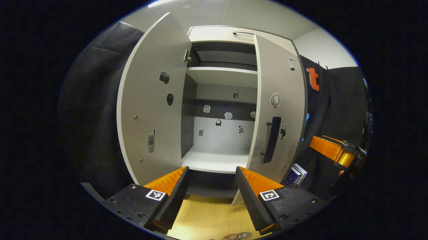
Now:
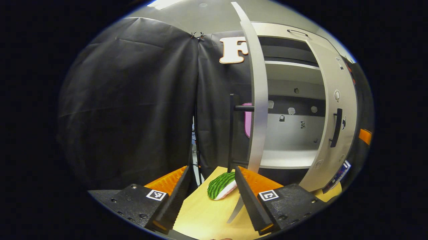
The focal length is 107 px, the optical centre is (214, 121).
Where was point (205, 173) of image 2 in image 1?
hidden
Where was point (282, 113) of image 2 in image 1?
[218, 117]
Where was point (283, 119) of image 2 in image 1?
[219, 123]
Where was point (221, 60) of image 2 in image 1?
hidden
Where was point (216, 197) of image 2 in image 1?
hidden
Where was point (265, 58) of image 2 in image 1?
[210, 63]
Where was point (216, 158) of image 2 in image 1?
hidden
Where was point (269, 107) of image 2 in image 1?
[204, 111]
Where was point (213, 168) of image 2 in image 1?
hidden
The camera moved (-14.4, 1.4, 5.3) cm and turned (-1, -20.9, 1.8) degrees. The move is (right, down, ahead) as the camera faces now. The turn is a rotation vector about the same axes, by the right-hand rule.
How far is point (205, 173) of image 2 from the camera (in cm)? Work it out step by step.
Same point in image 1: hidden, so can't triangulate
Estimated depth ≈ 82.6 cm
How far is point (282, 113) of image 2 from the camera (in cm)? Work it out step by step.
Same point in image 1: (218, 117)
Lens distortion: too large to triangulate
Estimated depth ≈ 51.5 cm
